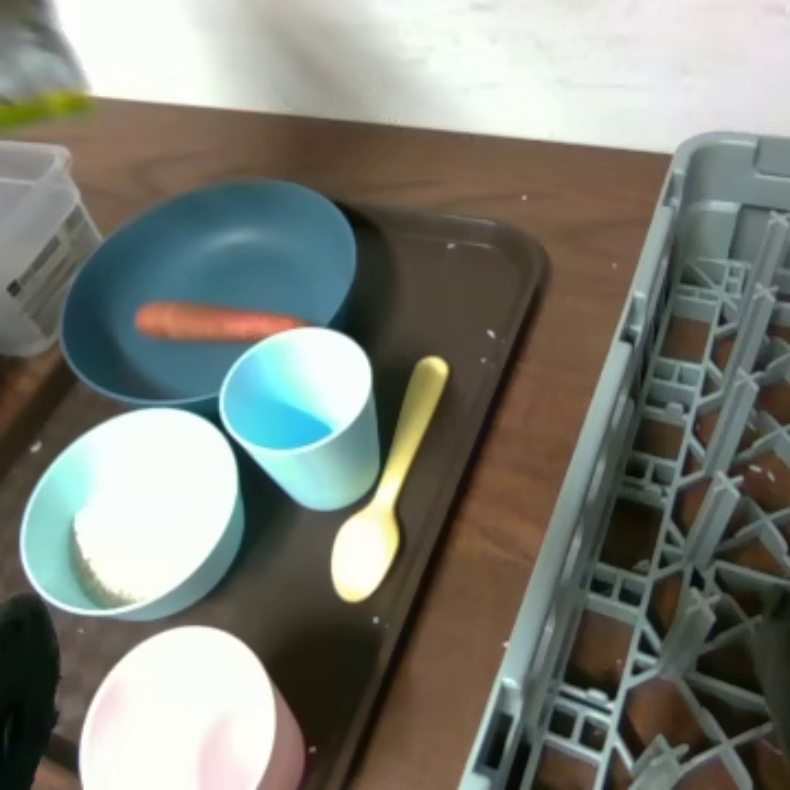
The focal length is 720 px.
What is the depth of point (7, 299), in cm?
47.8
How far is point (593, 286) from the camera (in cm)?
47.3
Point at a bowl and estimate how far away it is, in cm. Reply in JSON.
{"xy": [143, 475], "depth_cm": 41.6}
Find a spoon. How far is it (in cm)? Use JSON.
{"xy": [367, 538], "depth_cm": 38.3}
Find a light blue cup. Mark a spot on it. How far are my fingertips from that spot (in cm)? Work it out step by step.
Where the fingertips would meet: at (391, 653), depth ≈ 9.5 cm
Light blue cup: at (299, 385), depth ≈ 39.2 cm
Forward = object depth - fingertip depth = 39.2 - 9.5 = 29.7 cm
Right of the fingertips ≈ -5.1 cm
Down from the fingertips ≈ -3.9 cm
Total distance = √(forward² + right² + down²) = √(29.7² + (-5.1)² + (-3.9)²) = 30.4 cm
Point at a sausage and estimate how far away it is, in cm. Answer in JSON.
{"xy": [167, 319], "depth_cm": 49.3}
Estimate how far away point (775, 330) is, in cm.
42.2
